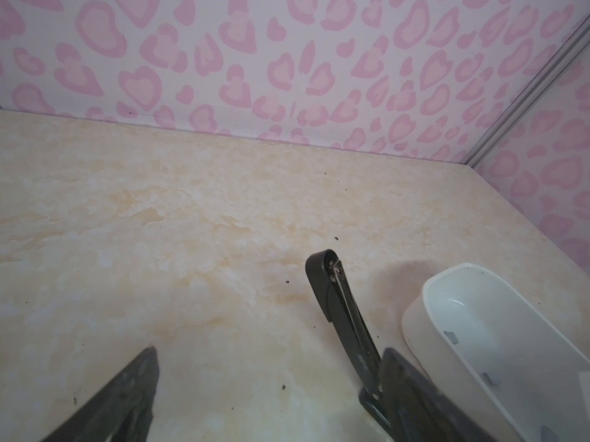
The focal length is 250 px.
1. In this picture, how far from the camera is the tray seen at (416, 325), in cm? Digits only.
31
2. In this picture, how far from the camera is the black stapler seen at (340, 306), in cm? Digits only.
23
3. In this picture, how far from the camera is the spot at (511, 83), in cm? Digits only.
68
